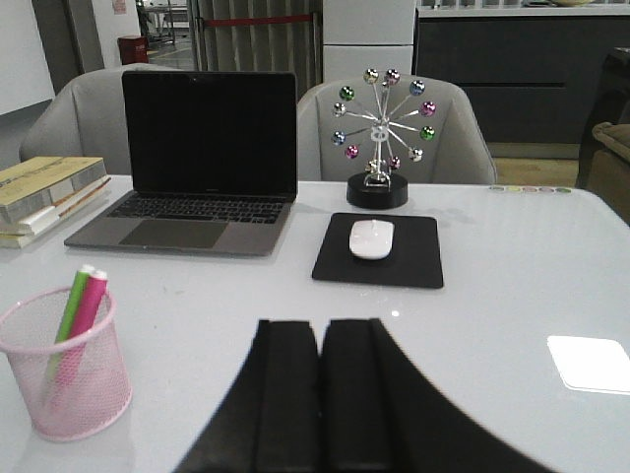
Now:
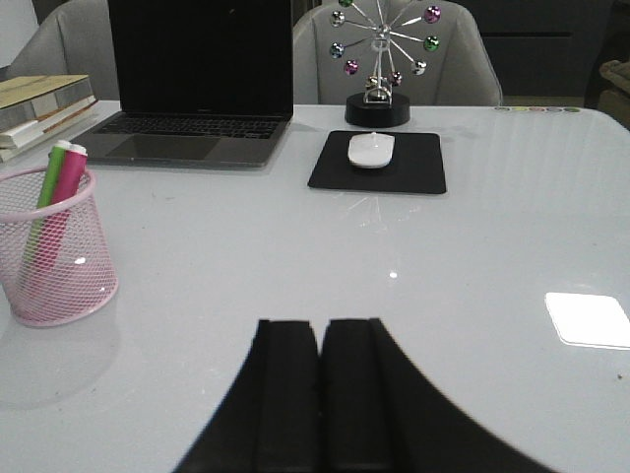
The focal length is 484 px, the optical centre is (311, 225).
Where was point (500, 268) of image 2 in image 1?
[496, 376]
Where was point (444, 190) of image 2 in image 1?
[442, 284]
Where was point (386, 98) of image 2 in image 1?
[385, 181]
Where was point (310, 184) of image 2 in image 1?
[314, 276]
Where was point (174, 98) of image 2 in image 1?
[184, 178]
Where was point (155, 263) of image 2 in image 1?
[166, 368]
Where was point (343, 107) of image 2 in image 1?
[344, 185]
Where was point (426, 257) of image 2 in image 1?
[425, 363]
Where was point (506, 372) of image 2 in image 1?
out of view
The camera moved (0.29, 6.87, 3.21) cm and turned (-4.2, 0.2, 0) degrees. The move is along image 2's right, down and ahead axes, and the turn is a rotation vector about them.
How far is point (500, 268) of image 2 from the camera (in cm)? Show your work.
In image 1: (496, 376)
Lens distortion: small
Corrected for the turn = (496, 376) rotated by (4.2, -0.2, 0) degrees = (490, 338)
Disparity in y = 338 - 268 = 70 px
Pixels from centre = 338 - 225 = 113 px
Depth = (focal length * move down - pixels from centre * move ahead) / disparity = (484 * 6.87 - 113 * 3.21) / 70 = (3325.08 - 362.73) / 70 = 2962.35 / 70 = 42.3 cm
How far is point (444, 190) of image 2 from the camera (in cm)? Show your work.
In image 1: (442, 284)
Lens distortion: small
Corrected for the turn = (442, 284) rotated by (4.2, -0.2, 0) degrees = (439, 248)
Disparity in y = 248 - 190 = 58 px
Pixels from centre = 248 - 225 = 23 px
Depth = (focal length * move down - pixels from centre * move ahead) / disparity = (484 * 6.87 - 23 * 3.21) / 58 = (3325.08 - 73.83) / 58 = 3251.25 / 58 = 56.1 cm
